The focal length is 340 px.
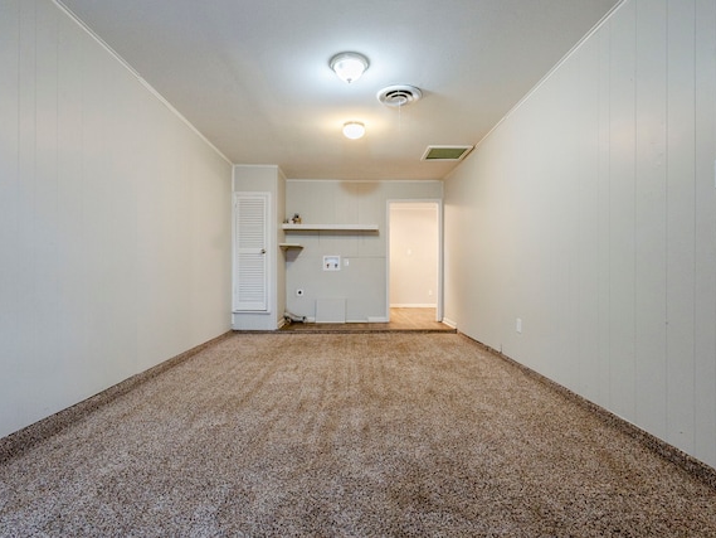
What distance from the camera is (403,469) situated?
1443 mm

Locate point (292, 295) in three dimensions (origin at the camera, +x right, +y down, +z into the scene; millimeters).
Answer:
(-1072, 434, 5615)

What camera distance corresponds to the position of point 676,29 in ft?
4.94

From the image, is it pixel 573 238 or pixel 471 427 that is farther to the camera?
pixel 573 238

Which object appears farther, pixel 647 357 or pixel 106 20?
pixel 106 20

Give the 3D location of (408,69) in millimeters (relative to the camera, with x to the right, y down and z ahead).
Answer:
(368, -1451, 2499)

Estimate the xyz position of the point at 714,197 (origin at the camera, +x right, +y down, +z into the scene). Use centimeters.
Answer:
(140, -28, 134)

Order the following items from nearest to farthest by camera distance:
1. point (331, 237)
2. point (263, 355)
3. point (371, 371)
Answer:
point (371, 371), point (263, 355), point (331, 237)

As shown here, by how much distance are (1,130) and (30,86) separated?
31 centimetres

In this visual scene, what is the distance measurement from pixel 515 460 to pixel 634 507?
417mm

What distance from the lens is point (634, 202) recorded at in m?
1.73

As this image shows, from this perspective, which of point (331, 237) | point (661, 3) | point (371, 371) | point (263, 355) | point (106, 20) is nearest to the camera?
point (661, 3)

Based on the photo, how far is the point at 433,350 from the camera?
3.71m

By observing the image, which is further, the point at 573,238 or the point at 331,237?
the point at 331,237

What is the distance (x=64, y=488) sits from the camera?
52.1 inches

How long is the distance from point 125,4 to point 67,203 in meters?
1.14

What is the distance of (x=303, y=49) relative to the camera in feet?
7.40

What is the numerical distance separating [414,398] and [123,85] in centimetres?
297

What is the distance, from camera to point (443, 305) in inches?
217

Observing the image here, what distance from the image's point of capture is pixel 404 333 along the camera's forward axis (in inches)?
190

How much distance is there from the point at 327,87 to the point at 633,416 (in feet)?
9.60

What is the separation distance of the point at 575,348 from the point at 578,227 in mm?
784

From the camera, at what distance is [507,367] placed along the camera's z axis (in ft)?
9.98
